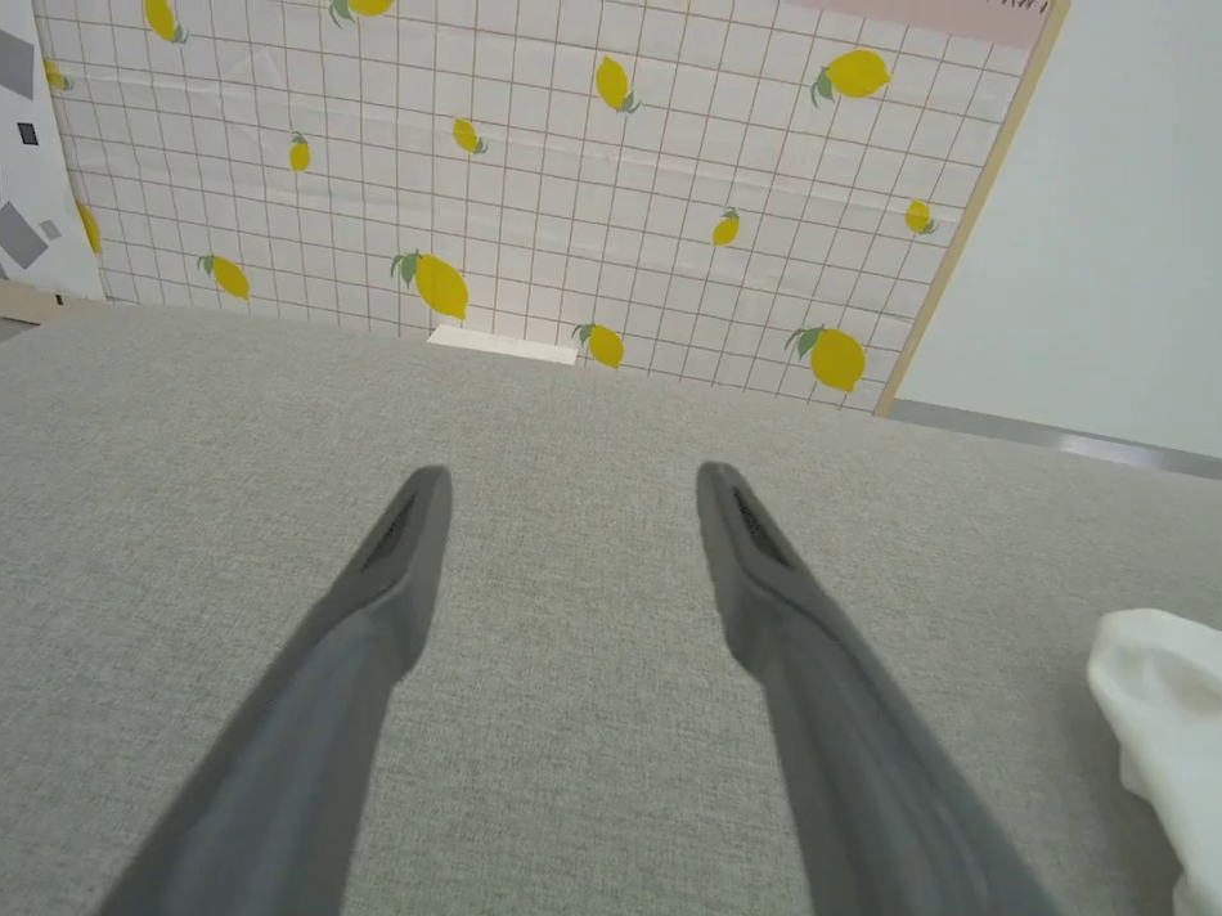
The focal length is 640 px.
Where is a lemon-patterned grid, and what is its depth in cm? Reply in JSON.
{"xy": [569, 191], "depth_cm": 86.0}
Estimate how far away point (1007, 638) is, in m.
0.27
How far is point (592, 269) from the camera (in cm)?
91.3
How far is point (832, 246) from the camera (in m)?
0.84
